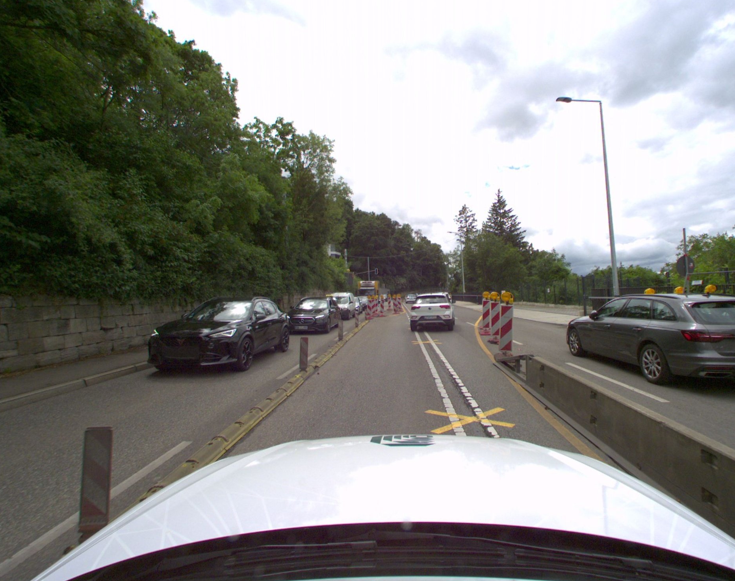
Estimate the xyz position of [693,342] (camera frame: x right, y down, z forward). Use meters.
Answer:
(4.69, 0.74, 5.13)

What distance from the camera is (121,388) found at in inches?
266

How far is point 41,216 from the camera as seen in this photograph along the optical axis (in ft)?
25.3

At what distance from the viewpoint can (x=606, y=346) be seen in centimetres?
722

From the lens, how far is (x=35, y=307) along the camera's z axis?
7977 millimetres

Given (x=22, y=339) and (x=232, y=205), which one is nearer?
(x=22, y=339)

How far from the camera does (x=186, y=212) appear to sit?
13936 mm

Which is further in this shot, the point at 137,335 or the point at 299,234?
the point at 299,234

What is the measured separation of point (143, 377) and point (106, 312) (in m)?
3.17

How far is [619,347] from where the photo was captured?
22.2 feet

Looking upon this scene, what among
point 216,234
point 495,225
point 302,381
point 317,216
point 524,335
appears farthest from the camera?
point 495,225

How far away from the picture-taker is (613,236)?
1648 centimetres

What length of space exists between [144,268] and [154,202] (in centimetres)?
315

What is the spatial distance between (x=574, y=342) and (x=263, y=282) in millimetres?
15611

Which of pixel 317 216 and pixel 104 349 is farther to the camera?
pixel 317 216

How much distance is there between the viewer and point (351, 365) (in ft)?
27.7

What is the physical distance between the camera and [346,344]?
12.1 m

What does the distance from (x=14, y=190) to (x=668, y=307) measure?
11.0 metres

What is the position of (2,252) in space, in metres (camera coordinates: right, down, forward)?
(-6.29, -0.66, 7.16)

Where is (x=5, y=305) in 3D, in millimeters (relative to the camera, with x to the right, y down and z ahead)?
(-6471, 274, 7440)

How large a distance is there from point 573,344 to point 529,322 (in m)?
9.69

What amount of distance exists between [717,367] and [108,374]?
9.90 meters

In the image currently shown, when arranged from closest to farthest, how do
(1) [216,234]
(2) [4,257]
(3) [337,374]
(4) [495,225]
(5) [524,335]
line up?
1. (3) [337,374]
2. (2) [4,257]
3. (5) [524,335]
4. (1) [216,234]
5. (4) [495,225]
